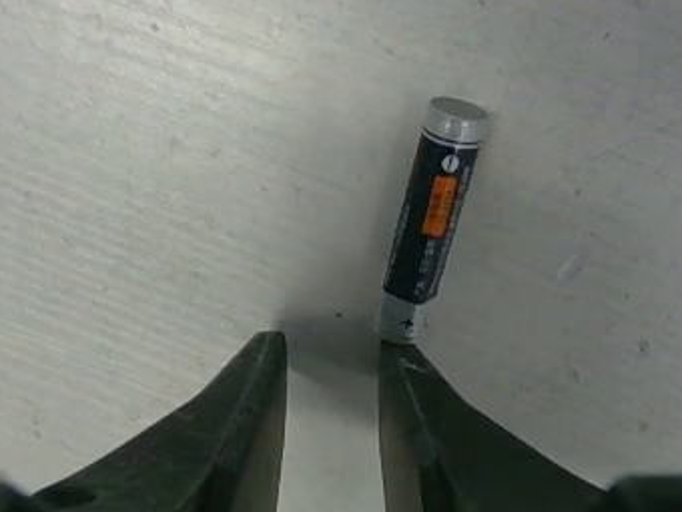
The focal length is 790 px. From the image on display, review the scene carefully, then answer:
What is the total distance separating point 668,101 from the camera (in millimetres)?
121

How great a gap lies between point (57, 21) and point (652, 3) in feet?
0.308

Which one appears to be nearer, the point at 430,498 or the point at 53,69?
the point at 430,498

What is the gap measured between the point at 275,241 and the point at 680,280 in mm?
71

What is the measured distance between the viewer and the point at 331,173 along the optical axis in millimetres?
135

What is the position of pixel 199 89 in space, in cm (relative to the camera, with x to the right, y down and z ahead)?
(-2.4, -2.8, 13.2)

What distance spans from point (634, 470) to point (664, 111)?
7.3 cm

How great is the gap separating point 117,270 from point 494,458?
3.54 inches

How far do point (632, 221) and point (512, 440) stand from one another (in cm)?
5.4

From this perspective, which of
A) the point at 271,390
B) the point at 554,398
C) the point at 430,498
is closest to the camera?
the point at 430,498

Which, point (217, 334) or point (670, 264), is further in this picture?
point (217, 334)

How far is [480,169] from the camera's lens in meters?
0.130

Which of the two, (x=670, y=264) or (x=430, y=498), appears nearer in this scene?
(x=430, y=498)

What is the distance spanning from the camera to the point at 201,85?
0.431 ft

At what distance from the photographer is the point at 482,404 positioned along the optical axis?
0.500ft

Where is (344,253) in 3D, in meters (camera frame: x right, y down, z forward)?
(0.001, 0.000, 0.142)

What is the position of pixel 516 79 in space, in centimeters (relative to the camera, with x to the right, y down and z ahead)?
(2.7, -2.7, 12.3)

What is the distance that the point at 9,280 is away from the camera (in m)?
0.156

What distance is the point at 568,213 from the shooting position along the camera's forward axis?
132 millimetres

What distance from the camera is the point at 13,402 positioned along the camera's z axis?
0.171 meters

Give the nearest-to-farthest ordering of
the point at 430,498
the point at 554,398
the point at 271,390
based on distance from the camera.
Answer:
the point at 430,498 → the point at 271,390 → the point at 554,398

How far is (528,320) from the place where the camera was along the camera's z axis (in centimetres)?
14.2
